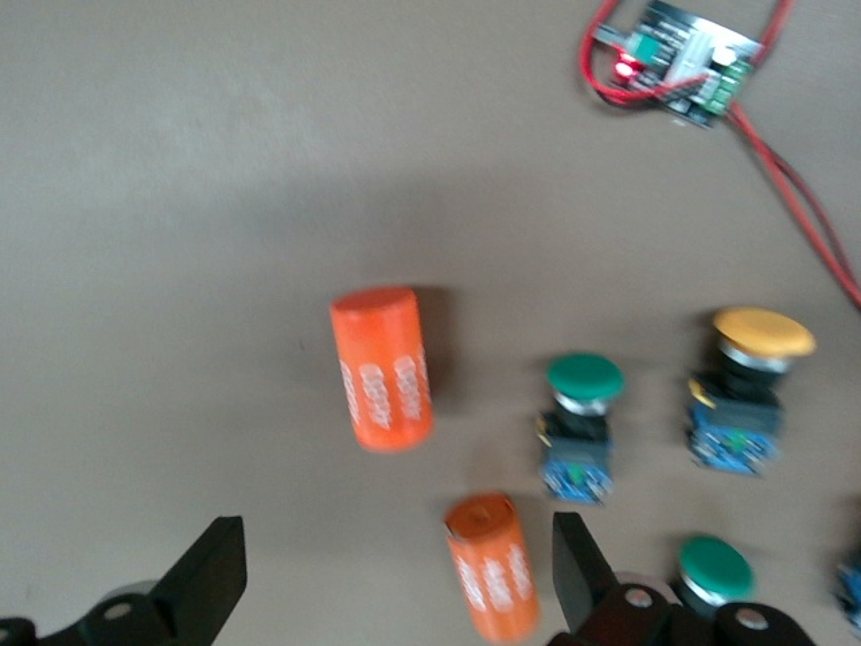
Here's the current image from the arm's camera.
Determine the 3D coordinates of the orange cylinder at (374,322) in the camera frame, defined as x right, y down, z forward, and express them in millimetres.
(-30, -3, 260)
